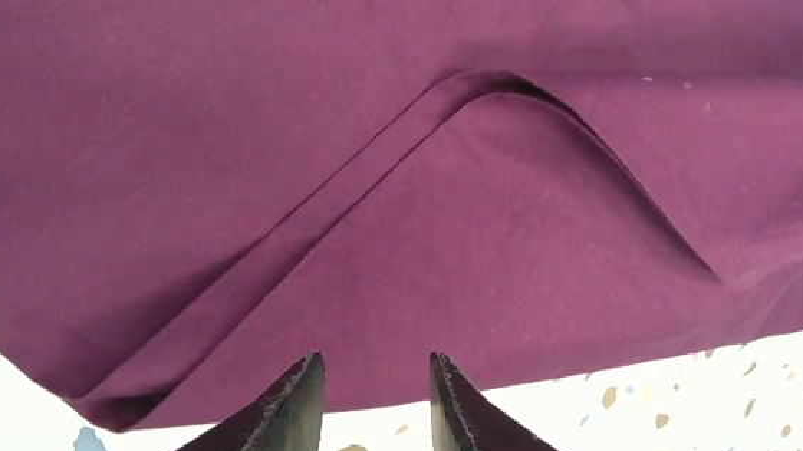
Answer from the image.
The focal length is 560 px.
### How far laterally do the gripper fingers have to travel to be aligned with the purple cloth at [535, 148]? Give it in metres. Round it. Just the number. Use signs: + is right.
+0.07

### How far back from the lens is the purple cloth at [535, 148]? Give it in metres. Round it. Just the number.
0.27

